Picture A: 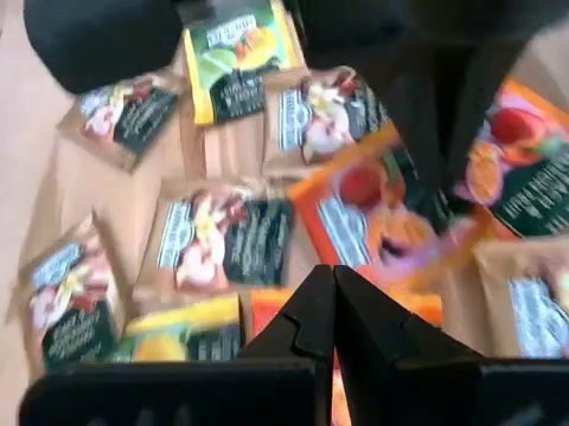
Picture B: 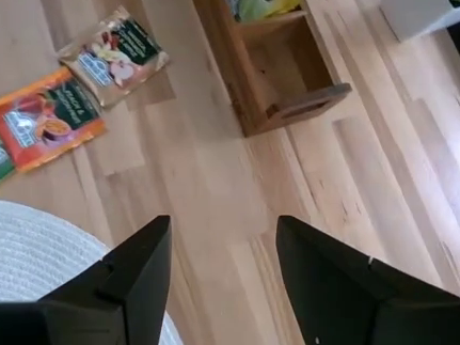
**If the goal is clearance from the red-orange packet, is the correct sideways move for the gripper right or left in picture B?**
Right

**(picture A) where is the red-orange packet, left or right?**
Right

